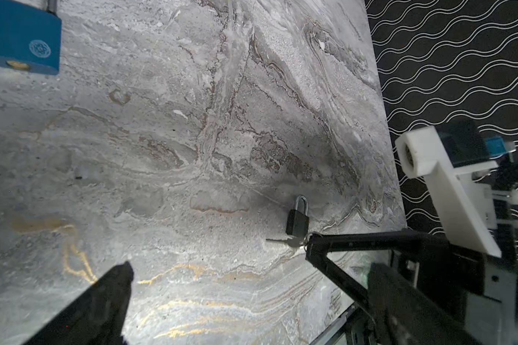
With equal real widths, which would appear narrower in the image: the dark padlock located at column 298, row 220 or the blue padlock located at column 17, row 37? the dark padlock
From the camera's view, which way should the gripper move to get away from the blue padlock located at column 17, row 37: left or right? right
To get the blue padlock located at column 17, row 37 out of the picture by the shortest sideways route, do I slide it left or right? left
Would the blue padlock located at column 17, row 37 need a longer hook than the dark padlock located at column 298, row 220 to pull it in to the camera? no
